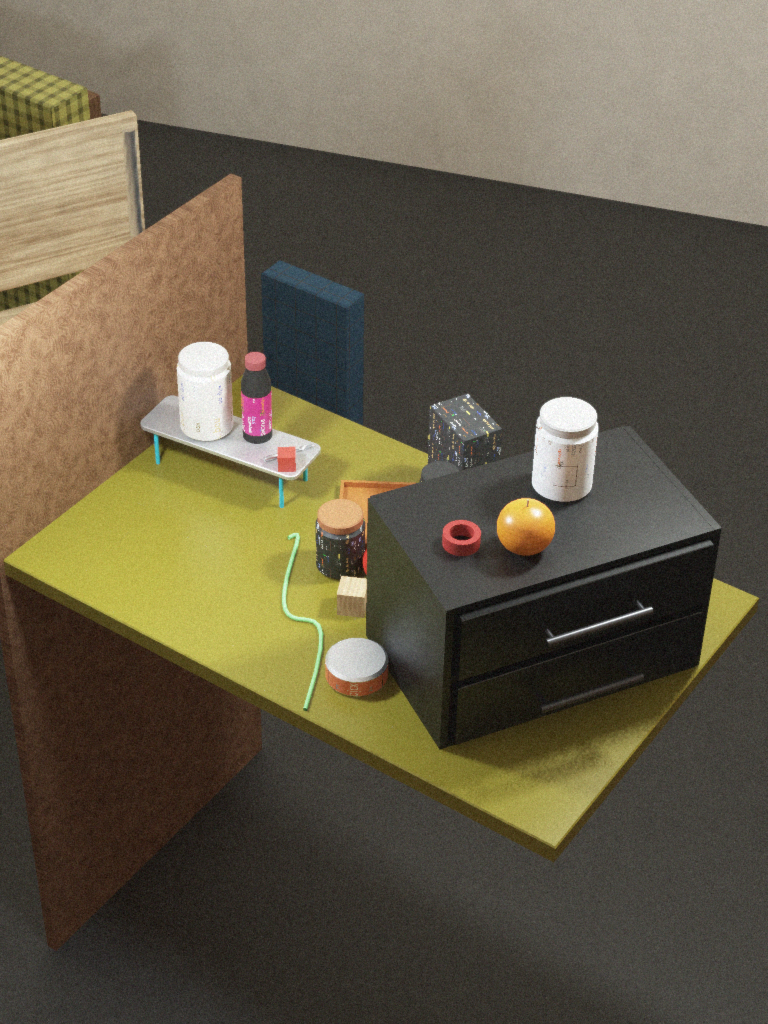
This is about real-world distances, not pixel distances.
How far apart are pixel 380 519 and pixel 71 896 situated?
1.18 m

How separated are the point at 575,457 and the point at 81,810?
1223mm

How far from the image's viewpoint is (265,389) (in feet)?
9.36

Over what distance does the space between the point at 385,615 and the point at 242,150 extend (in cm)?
317.3

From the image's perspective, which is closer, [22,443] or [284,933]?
[22,443]

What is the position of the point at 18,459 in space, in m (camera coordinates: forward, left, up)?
(2.745, 0.516, 0.074)

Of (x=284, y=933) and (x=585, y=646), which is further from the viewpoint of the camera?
(x=284, y=933)

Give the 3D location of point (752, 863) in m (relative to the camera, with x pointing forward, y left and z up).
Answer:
(3.547, -0.672, -0.641)

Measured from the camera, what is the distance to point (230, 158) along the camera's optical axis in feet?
17.99

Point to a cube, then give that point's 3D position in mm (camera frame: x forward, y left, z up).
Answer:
(351, 597), at (2703, 45, -119)

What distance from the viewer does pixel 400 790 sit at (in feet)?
12.04

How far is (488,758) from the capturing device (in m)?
2.52

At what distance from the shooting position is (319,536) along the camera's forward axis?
108.12 inches

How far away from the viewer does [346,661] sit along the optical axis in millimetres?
2607

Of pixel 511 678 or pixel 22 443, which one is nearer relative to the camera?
pixel 511 678

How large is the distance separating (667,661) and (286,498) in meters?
0.65

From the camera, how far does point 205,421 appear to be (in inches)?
113.46

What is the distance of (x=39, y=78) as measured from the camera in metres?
4.27
